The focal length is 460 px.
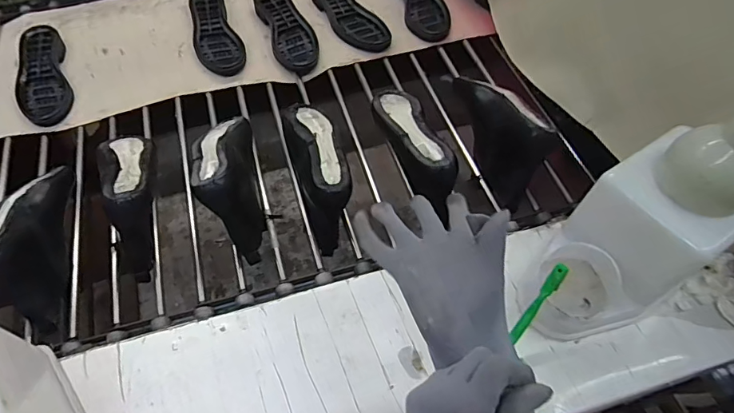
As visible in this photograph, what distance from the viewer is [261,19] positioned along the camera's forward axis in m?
0.95

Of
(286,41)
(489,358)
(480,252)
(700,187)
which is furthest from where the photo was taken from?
(286,41)

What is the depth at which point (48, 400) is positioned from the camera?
44.3 cm

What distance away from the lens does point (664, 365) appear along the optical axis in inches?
22.53

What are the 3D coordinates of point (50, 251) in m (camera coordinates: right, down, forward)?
(-0.432, 0.061, 0.603)

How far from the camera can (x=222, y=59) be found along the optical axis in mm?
874

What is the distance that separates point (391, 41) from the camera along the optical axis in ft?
3.10

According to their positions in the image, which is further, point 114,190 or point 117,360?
point 114,190

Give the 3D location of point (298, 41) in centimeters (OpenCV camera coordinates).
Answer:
(-13.9, -32.9, 91.9)

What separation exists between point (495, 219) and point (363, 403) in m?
0.28

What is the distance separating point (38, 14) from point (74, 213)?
22.30 inches

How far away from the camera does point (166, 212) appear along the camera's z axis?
0.87 meters

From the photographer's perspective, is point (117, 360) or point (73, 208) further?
point (73, 208)

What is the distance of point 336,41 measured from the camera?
928 millimetres

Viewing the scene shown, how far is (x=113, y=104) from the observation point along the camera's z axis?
2.674 feet

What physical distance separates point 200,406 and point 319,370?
0.458ft

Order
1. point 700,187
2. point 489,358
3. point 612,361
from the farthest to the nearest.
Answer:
point 612,361
point 700,187
point 489,358

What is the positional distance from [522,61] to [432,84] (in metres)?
0.17

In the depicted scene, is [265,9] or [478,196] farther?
[265,9]

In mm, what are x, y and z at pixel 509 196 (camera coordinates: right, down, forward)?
(219, -15, 740)

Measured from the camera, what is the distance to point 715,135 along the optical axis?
0.47m

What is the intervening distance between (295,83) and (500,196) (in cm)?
42.3

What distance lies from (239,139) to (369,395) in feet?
1.35
